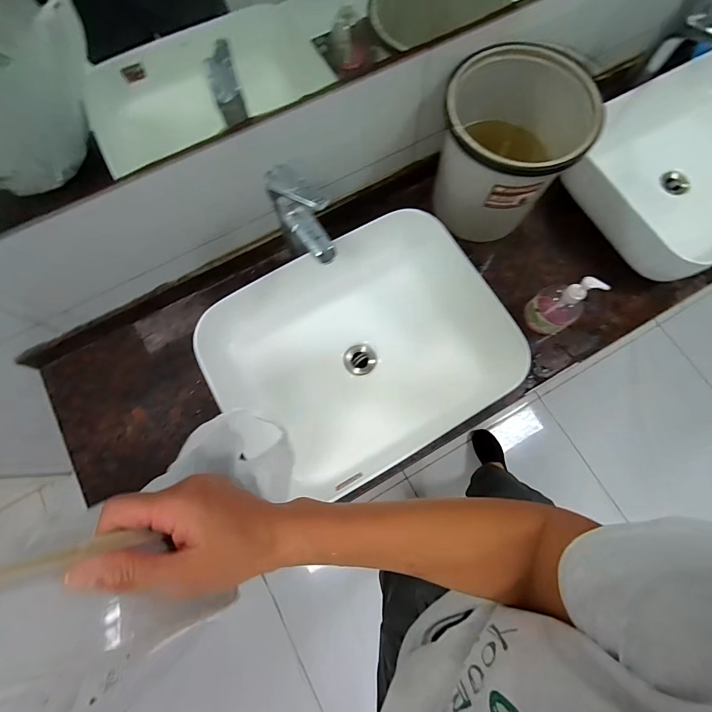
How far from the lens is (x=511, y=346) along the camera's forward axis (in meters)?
0.618

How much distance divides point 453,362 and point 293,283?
1.117 ft

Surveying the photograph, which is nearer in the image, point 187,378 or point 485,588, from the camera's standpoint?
point 485,588

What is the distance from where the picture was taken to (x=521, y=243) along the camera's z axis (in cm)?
81.5

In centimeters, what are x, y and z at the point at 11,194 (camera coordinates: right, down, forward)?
(-77.1, -36.2, 82.5)

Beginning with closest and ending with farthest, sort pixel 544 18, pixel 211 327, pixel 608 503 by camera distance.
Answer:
1. pixel 211 327
2. pixel 544 18
3. pixel 608 503

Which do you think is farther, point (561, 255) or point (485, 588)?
point (561, 255)

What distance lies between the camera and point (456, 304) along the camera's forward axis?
671 millimetres

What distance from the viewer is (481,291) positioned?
0.644 metres

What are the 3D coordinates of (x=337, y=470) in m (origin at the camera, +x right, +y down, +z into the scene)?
(-0.032, 0.198, 0.635)

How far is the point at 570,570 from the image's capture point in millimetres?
237

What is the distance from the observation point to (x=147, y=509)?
226mm

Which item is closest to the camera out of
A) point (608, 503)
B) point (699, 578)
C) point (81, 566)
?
point (699, 578)

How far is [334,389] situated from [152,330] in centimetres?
40.5

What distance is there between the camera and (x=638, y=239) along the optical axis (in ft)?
2.348

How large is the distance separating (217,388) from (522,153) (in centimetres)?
75.4

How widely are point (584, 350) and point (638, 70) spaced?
2.063ft

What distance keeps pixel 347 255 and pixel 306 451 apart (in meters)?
0.381

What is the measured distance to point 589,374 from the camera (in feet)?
4.639

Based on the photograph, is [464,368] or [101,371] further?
[101,371]

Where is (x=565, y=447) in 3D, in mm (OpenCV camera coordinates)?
(798, 347, 1378)

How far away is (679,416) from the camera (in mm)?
1449

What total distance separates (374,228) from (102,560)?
25.12 inches
